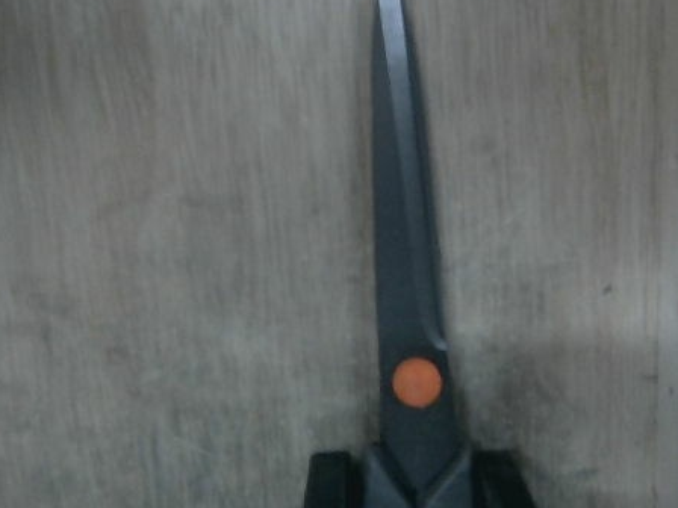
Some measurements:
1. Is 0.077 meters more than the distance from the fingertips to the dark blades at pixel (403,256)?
yes
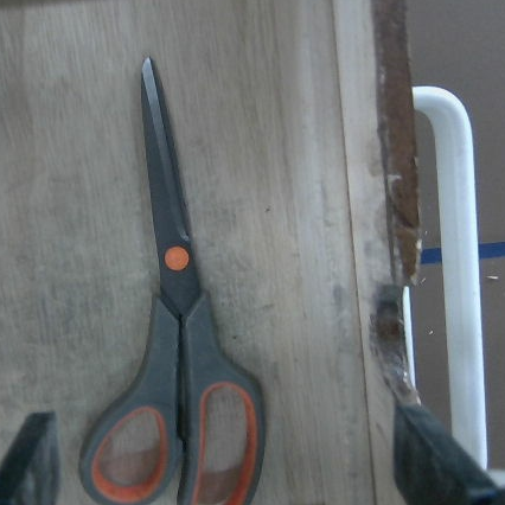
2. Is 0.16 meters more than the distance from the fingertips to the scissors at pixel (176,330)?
yes
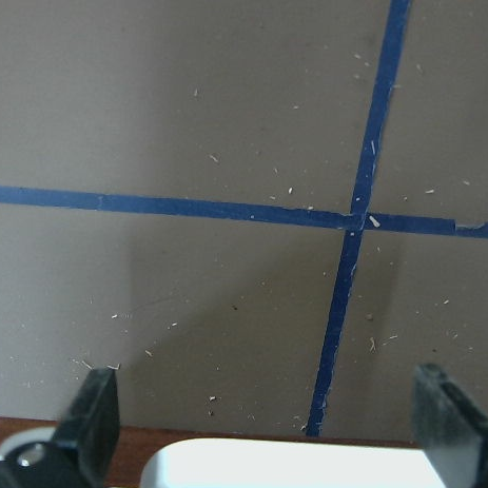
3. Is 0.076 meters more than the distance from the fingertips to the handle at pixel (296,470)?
yes
